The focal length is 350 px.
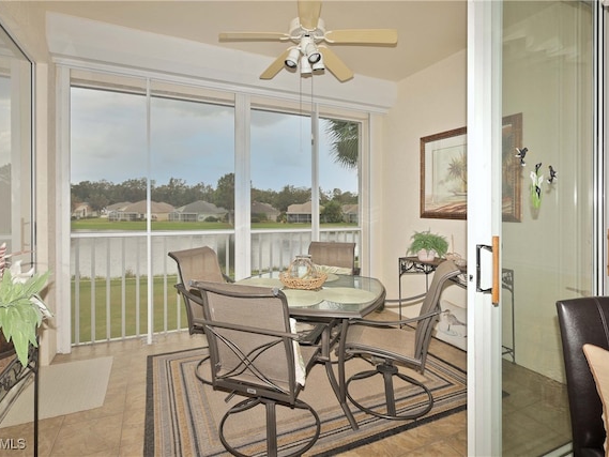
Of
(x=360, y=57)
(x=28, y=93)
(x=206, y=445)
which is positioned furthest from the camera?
(x=360, y=57)

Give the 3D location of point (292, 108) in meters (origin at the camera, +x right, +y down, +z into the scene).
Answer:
(-0.14, -1.43, 4.21)

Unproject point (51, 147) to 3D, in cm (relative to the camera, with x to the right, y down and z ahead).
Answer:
(-218, -70, 298)

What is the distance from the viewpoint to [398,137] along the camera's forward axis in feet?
14.6

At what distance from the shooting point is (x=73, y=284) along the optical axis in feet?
11.4

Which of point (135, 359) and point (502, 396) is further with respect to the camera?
point (135, 359)

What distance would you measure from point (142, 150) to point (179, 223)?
32.0 inches

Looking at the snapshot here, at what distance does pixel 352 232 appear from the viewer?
4720 mm

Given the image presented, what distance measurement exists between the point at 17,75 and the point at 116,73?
0.99 metres

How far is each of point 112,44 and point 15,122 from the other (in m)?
1.23

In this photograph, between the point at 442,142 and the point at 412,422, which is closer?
the point at 412,422

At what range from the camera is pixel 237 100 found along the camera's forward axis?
3856 millimetres

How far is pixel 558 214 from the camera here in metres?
1.72

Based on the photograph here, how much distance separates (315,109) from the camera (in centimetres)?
429

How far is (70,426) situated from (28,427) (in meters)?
0.23

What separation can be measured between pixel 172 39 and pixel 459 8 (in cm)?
252

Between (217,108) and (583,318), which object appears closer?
(583,318)

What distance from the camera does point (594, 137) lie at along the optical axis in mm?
1814

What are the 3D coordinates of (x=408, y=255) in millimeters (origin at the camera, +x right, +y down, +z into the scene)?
(1208, 312, 4167)

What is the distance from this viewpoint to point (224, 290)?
1638mm

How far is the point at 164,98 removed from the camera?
362 centimetres

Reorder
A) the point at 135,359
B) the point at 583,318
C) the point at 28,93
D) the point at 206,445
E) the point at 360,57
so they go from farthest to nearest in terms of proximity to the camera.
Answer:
1. the point at 360,57
2. the point at 135,359
3. the point at 28,93
4. the point at 206,445
5. the point at 583,318

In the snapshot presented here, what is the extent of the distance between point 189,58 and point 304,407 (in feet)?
10.5
